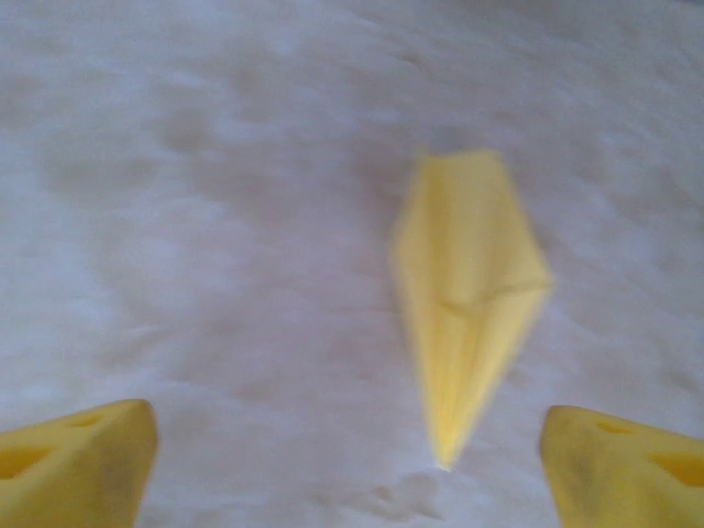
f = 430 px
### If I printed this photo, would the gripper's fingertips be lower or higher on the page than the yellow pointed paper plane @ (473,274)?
lower

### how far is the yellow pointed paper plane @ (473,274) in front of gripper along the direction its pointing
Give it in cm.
18.3

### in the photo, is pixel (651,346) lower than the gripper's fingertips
no

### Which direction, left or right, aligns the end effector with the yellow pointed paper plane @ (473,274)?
right

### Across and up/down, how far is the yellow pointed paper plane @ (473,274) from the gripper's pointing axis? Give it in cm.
8.2 to the right, 5.6 down

